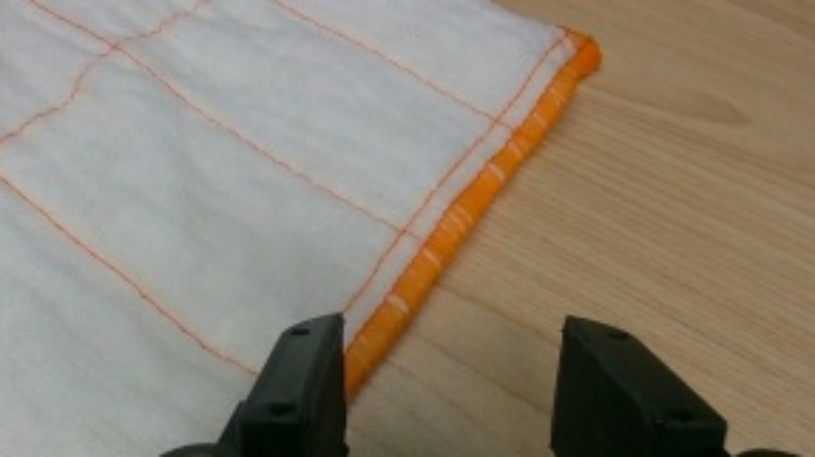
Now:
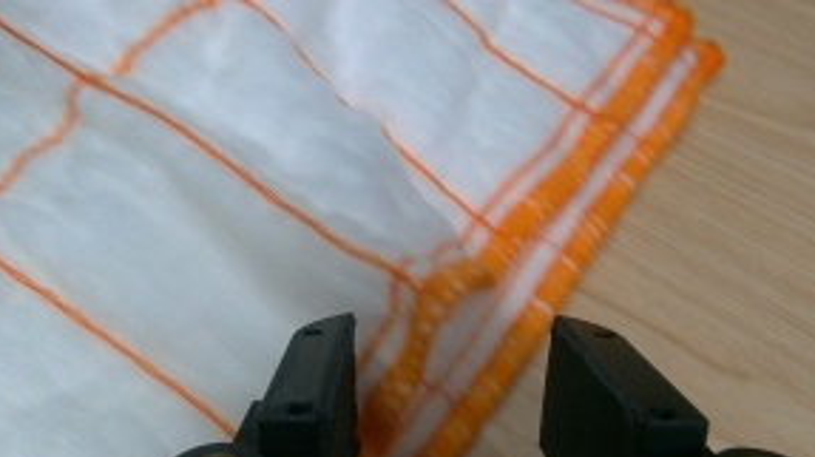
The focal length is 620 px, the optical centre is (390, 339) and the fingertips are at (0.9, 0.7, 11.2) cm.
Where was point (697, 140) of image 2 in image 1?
[578, 131]
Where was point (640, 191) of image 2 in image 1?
[511, 182]
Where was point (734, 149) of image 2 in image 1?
[615, 138]
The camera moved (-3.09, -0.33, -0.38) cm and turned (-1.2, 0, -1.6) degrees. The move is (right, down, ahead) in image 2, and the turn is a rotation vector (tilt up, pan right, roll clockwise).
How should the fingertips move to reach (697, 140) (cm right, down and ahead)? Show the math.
Same point in image 1: (578, 131)
Lens distortion: small
Without the rotation = (578, 131) rotated by (1.2, 0, 1.6) degrees = (585, 122)
Parallax in x = 585 − 697 = -112 px
Pixels from centre = 585 − 390 = 195 px
Depth = (focal length × move right − pixels from centre × move ahead) / parallax = (620 × (-3.09) − 195 × (-0.38)) / (-112) = (-1915.8 − (-74.1)) / (-112) = -1841.7 / (-112) = 16.4 cm
Right of the camera = (x − centre x) × depth / focal length = (697 − 390) × 16.4 / 620 = 8.1 cm
Down from the camera = (y − centre y) × depth / focal length = (140 − 339) × 16.4 / 620 = -5.3 cm
Offset = (right, down, depth) − fingertips = (8.1, -5.3, 16.4) − (0.9, 0.7, 11.2) = (7.2, -6.0, 5.2) cm
Would the fingertips close on that exact spot? no
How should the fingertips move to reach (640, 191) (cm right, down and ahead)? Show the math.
Same point in image 1: (511, 182)
Lens distortion: small
Without the rotation = (511, 182) rotated by (1.2, 0, 1.6) degrees = (516, 172)
Parallax in x = 516 − 640 = -124 px
Pixels from centre = 516 − 390 = 126 px
Depth = (focal length × move right − pixels from centre × move ahead) / parallax = (620 × (-3.09) − 126 × (-0.38)) / (-124) = (-1915.8 − (-47.88)) / (-124) = -1867.92 / (-124) = 15.1 cm
Right of the camera = (x − centre x) × depth / focal length = (640 − 390) × 15.1 / 620 = 6.1 cm
Down from the camera = (y − centre y) × depth / focal length = (191 − 339) × 15.1 / 620 = -3.6 cm
Offset = (right, down, depth) − fingertips = (6.1, -3.6, 15.1) − (0.9, 0.7, 11.2) = (5.2, -4.3, 3.9) cm
Would the fingertips close on that exact spot? no
